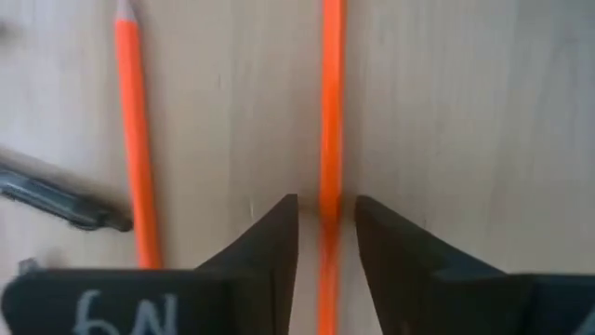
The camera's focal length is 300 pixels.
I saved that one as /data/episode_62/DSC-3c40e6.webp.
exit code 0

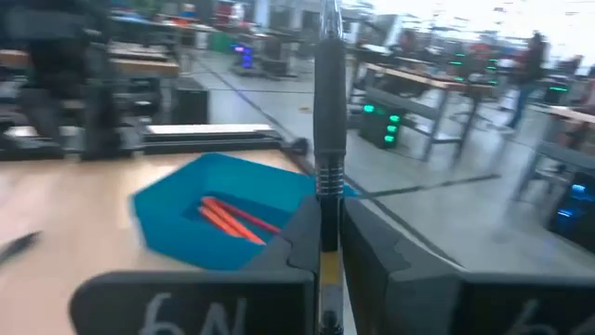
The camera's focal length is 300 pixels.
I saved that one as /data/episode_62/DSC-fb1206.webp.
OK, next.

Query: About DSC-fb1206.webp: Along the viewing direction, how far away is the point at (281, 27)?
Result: 191.4 in
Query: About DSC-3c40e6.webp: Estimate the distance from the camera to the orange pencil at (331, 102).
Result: 4.0 in
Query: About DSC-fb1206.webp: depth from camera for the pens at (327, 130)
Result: 3.6 in
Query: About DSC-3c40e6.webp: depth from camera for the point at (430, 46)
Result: 3.8 in
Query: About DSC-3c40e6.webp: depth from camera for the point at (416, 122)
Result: 4.0 in
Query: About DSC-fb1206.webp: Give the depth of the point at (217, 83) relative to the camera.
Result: 177.8 in
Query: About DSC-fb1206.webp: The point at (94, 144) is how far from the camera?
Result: 21.9 in
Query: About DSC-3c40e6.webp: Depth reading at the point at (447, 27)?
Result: 3.8 in
